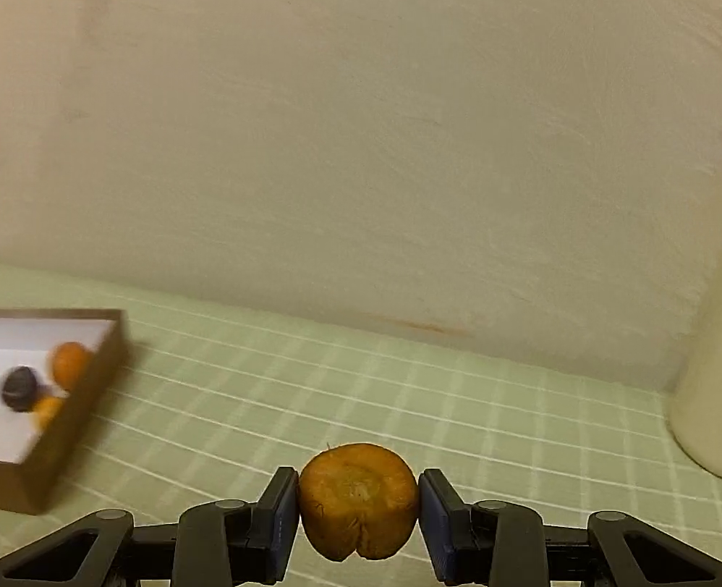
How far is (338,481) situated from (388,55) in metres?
0.416

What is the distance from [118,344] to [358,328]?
245 millimetres

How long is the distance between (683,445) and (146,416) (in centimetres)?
44.1

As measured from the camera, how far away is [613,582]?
6.6 cm

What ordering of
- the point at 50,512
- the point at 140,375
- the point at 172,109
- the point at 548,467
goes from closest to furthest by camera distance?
the point at 50,512, the point at 548,467, the point at 140,375, the point at 172,109

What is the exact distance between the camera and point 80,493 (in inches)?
12.42

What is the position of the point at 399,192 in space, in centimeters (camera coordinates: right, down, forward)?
(3.6, -9.5, 50.0)

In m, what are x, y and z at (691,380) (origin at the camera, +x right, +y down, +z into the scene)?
(0.271, 0.064, 0.379)

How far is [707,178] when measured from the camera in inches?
15.70

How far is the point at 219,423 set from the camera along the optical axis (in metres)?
0.399

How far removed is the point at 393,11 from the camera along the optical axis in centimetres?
43.6

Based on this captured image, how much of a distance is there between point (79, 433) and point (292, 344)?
21.5cm

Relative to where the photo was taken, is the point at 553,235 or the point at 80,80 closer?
the point at 553,235

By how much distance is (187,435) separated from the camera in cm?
38.1

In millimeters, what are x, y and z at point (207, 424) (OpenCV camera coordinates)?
(-119, 99, 396)

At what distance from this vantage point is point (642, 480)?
35.1 centimetres

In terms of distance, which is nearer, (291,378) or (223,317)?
(291,378)

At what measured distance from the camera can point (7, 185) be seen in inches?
25.64

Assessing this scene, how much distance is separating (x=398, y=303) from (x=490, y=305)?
0.302ft

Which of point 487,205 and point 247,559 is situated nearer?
point 247,559

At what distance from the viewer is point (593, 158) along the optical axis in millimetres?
431

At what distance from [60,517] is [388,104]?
0.424 meters

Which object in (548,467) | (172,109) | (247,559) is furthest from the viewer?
(172,109)
